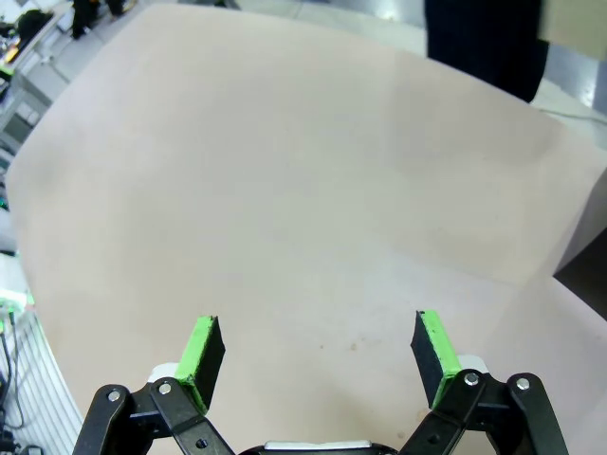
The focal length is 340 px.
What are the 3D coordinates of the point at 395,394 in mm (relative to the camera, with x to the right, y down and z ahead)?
(72, 124, 244)

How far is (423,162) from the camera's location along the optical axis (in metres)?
0.31

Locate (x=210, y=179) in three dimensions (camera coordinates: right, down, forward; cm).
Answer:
(-10.7, -6.4, 38.2)

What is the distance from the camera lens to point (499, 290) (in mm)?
248

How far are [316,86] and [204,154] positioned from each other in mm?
158

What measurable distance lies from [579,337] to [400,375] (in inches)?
6.15

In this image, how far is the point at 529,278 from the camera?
0.794 ft

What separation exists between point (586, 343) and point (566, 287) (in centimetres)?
5.2

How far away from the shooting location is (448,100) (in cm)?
32.8

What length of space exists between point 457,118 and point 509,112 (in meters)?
0.06

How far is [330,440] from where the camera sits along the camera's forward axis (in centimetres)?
24.4

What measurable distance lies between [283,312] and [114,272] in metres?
0.23

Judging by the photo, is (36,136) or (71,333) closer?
(71,333)

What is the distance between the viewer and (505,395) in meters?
0.08

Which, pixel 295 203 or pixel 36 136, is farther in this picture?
pixel 36 136

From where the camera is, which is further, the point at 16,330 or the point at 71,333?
the point at 16,330

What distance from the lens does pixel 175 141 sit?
42.9 cm

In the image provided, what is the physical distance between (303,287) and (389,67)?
273 millimetres

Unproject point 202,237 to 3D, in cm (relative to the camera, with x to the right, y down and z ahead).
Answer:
(-10.7, 0.2, 35.4)

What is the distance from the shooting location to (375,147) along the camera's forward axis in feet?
1.09

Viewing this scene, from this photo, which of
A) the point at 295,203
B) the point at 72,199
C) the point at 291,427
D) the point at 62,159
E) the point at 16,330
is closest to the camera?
the point at 291,427

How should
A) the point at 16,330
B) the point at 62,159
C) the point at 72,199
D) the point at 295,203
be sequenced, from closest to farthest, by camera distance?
1. the point at 295,203
2. the point at 72,199
3. the point at 62,159
4. the point at 16,330

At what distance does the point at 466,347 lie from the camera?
9.45 inches
